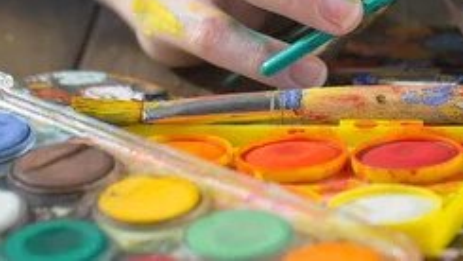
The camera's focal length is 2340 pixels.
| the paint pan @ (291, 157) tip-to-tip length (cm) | 3.6 |
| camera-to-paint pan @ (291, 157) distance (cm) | 75.1 |
